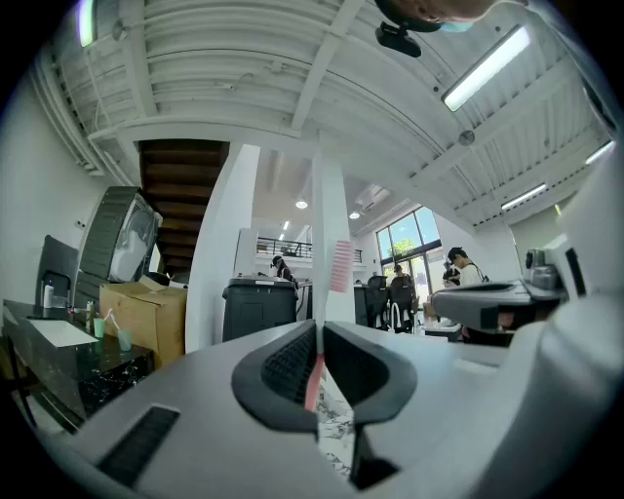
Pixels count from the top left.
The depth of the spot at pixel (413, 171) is 1.79 metres.
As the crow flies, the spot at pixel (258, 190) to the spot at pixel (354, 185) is 3.65 metres.
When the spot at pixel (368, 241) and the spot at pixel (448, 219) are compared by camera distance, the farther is the spot at pixel (368, 241).
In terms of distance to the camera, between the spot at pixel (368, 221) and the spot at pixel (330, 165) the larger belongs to the spot at pixel (368, 221).
